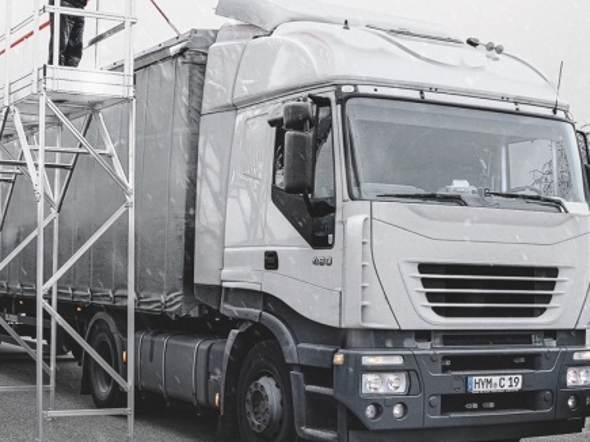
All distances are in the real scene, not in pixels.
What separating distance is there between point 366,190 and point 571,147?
214 cm

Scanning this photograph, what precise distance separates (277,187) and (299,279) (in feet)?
2.62

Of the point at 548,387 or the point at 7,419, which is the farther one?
the point at 7,419

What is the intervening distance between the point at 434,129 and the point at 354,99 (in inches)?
27.7

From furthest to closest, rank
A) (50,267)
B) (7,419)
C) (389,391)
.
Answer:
1. (50,267)
2. (7,419)
3. (389,391)

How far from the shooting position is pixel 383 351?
24.7ft

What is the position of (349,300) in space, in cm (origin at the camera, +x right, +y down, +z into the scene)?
(38, 56, 755)

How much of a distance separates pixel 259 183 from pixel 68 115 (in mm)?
3588

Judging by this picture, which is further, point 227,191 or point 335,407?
point 227,191

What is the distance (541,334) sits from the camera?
27.2 ft

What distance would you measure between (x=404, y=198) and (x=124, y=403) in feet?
15.4

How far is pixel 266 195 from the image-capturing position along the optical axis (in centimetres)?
848

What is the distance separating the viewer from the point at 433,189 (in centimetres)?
792

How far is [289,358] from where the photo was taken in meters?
7.93

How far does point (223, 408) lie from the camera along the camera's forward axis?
883cm

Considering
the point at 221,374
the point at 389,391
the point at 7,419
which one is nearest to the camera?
the point at 389,391

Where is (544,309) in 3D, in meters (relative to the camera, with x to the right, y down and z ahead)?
(1.93, 0.69, 8.27)

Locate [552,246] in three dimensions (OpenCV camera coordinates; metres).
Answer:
(1.99, 0.19, 8.26)

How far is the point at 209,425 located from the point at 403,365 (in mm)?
3864

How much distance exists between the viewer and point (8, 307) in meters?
15.2

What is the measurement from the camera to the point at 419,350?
7.66m

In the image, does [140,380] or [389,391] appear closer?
[389,391]

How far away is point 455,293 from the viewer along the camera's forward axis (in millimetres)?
7827
